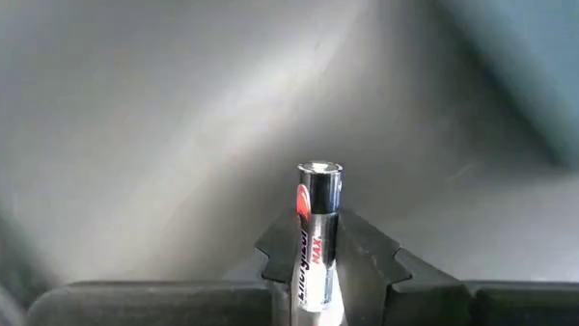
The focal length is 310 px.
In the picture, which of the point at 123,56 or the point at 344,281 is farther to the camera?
the point at 123,56

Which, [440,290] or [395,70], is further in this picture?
[395,70]

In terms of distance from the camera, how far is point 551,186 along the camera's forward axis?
0.175 meters

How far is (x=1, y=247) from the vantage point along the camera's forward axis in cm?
17.1

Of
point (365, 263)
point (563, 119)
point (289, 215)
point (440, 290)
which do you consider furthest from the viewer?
point (563, 119)

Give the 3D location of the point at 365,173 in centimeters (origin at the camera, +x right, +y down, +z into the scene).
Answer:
(4.2, 0.6, 17.3)

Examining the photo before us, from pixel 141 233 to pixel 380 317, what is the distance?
0.490ft

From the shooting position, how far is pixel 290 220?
0.299ft

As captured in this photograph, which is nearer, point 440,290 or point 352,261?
point 440,290

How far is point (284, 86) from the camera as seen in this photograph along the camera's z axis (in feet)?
0.560

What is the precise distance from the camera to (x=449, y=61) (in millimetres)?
172

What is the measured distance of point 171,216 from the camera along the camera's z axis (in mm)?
172

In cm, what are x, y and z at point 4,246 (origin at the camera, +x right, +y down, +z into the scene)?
(-16.0, 4.7, 17.1)

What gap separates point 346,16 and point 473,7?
6.7cm

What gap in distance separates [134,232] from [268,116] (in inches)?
3.90

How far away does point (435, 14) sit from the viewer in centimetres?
17.1

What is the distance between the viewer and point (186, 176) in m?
0.172

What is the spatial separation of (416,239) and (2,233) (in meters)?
0.233

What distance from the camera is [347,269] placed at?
82 millimetres

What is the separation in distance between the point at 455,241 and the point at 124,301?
183 millimetres

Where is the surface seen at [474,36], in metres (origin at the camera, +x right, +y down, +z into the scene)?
(0.100, -0.069, 0.170)

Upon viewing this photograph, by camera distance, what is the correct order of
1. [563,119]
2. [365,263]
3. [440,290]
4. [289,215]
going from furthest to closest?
[563,119] > [289,215] > [365,263] > [440,290]

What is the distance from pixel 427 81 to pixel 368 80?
3.3cm
